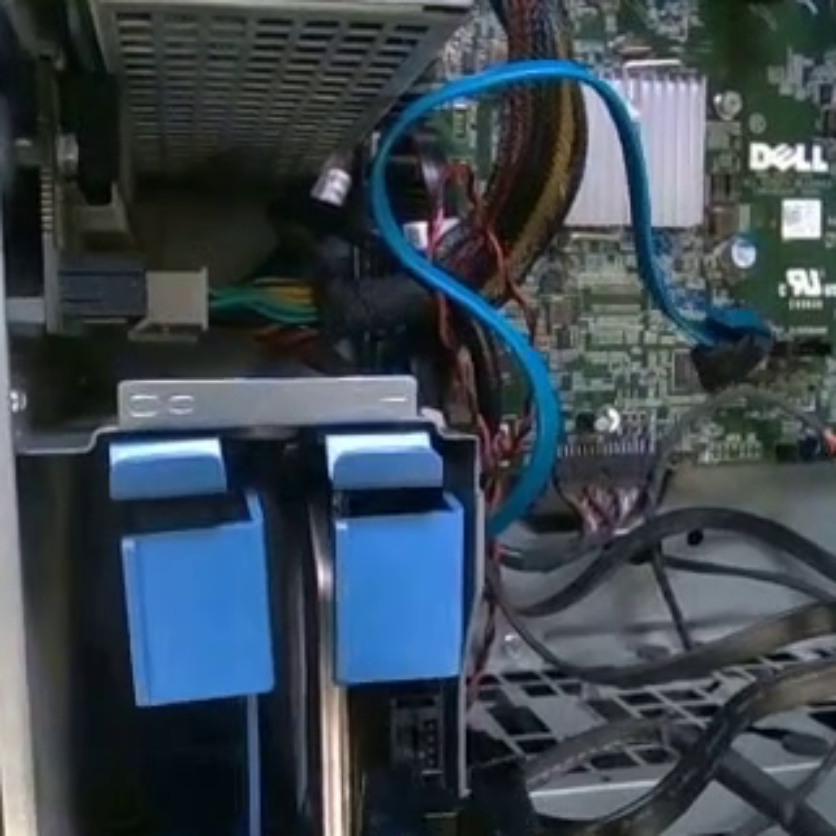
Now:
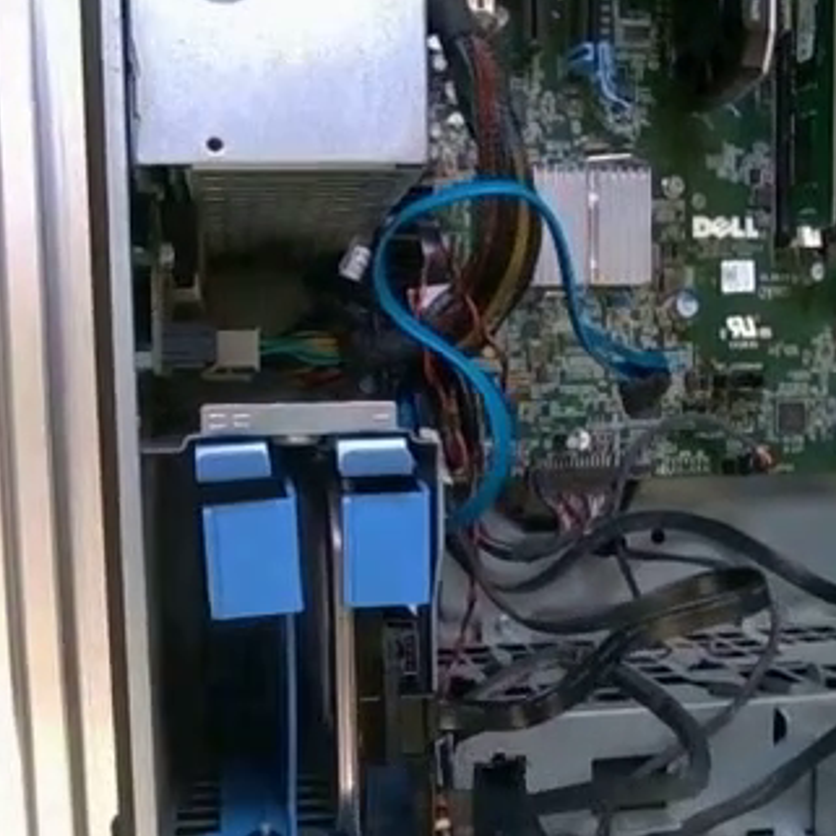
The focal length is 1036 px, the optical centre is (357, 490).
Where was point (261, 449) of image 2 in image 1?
[212, 449]
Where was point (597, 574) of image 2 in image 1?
[625, 584]
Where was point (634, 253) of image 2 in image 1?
[681, 187]
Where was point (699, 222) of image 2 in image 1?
[757, 150]
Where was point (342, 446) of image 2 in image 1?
[334, 444]
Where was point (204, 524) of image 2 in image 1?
[124, 563]
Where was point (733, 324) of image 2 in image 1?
[794, 278]
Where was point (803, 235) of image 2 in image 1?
out of view
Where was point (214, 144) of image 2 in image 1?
out of view
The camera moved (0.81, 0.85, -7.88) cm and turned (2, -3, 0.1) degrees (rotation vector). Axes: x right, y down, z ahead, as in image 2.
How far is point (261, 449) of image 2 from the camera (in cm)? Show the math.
In image 1: (212, 449)
Lens distortion: small
Corrected for the turn = (212, 449) rotated by (-2, 3, -0.1) degrees = (267, 486)
Shift in y = 486 − 449 = 37 px
Pixels from centre = 486 − 490 = -4 px
Depth = (focal length × move down − pixels from centre × move ahead) / shift = (1036 × 0.85 − (-4) × (-7.88)) / 37 = (880.6 − 31.52) / 37 = 849.08 / 37 = 22.9 cm
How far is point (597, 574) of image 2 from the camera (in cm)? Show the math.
In image 1: (625, 584)
Lens distortion: small
Corrected for the turn = (625, 584) rotated by (-2, 3, -0.1) degrees = (685, 622)
Shift in x = 685 − 597 = 88 px
Pixels from centre = 685 − 357 = 328 px
Depth = (focal length × move right − pixels from centre × move ahead) / shift = (1036 × 0.81 − 328 × (-7.88)) / 88 = (839.16 − (-2584.64)) / 88 = 3423.8 / 88 = 38.9 cm
